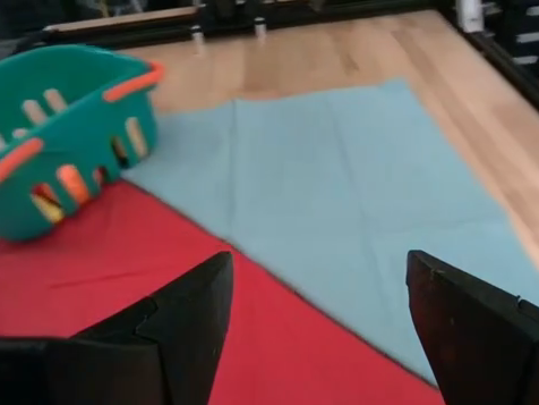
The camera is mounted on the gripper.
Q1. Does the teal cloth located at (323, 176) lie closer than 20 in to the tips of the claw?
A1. yes

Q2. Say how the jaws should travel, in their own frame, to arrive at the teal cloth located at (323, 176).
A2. right 1.2 in, down 1.5 in, forward 9.8 in

